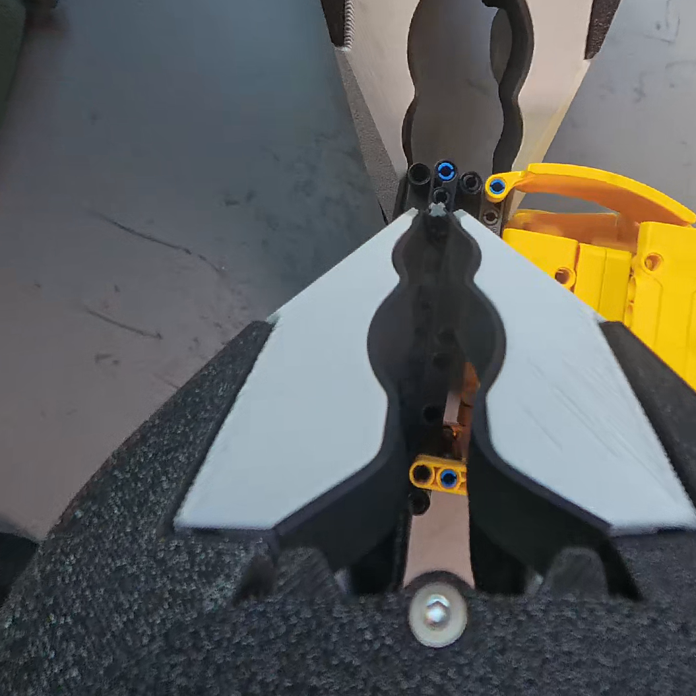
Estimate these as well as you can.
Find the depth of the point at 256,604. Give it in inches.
2.3 inches

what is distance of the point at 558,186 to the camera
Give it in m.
0.149 meters

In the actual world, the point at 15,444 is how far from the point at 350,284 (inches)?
7.8 inches

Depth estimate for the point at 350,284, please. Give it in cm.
10.5 centimeters

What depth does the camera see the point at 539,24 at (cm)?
13.8 centimeters

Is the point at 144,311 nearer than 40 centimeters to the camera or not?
yes

